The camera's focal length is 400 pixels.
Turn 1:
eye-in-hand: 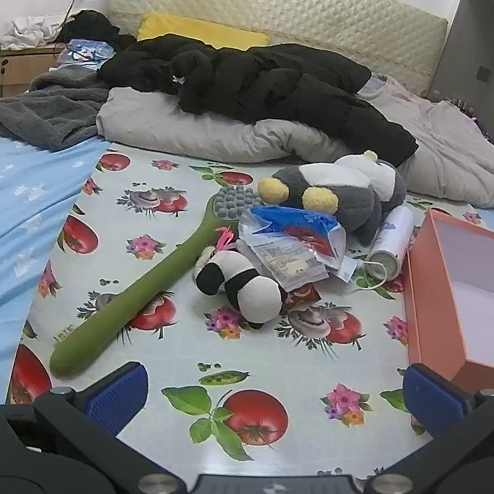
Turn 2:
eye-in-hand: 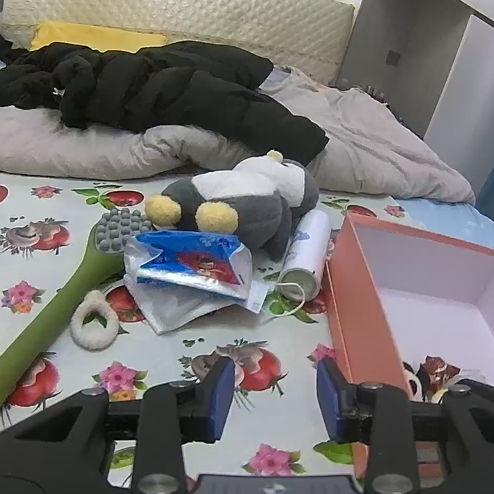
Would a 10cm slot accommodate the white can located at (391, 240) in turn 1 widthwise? Yes.
